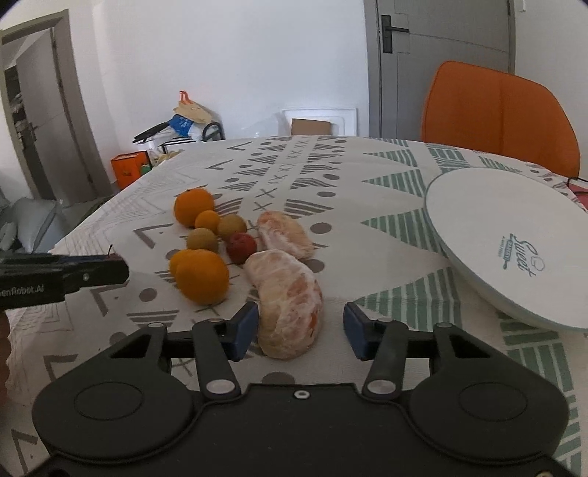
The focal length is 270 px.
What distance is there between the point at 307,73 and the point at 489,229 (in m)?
1.572

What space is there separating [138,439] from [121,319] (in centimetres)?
18.6

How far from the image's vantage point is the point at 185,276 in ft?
0.571

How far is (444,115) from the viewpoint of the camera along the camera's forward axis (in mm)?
519

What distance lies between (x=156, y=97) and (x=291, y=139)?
1948mm

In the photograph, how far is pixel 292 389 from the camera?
0.057m

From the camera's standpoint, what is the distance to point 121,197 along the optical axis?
14.26 inches

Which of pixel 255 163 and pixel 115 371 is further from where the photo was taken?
pixel 255 163

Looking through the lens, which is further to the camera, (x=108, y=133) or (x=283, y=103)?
(x=108, y=133)

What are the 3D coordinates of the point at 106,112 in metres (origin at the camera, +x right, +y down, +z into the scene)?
(-1.838, -1.231, 1.869)

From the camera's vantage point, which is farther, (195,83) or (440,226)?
(195,83)

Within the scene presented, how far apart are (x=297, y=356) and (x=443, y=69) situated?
27.64 inches

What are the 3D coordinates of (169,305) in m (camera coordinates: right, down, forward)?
(-0.101, 0.048, 0.189)

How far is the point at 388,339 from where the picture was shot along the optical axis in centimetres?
8.1

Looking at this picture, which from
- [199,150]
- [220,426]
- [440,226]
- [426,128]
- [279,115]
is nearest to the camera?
[220,426]

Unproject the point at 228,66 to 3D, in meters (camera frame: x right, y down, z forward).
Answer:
(-0.488, -1.158, 1.480)

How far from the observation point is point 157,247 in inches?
9.68

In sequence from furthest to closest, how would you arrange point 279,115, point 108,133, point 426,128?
point 108,133 > point 279,115 > point 426,128

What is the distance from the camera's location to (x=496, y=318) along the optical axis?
0.149 m

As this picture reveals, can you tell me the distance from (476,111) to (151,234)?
715 millimetres

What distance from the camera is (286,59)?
54.48 inches

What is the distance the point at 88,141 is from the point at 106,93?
0.485 meters

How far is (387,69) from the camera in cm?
126.5
